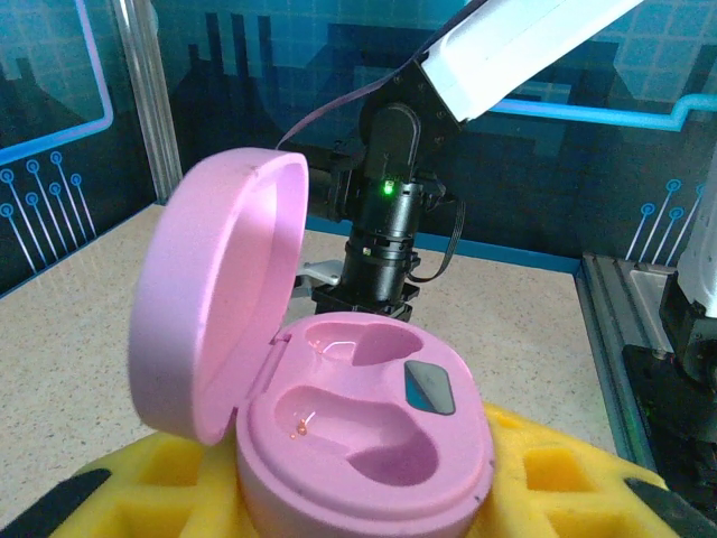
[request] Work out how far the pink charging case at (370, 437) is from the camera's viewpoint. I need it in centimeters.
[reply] 6.9
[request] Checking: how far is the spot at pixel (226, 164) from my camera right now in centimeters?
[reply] 6.4
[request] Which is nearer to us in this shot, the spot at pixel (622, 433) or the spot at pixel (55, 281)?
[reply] spot at pixel (622, 433)
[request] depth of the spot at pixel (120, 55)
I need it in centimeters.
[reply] 66.9
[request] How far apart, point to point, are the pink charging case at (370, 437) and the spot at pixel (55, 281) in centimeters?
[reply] 63.9
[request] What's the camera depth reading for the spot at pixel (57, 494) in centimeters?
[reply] 6.1
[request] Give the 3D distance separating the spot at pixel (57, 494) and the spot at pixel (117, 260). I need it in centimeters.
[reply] 63.3
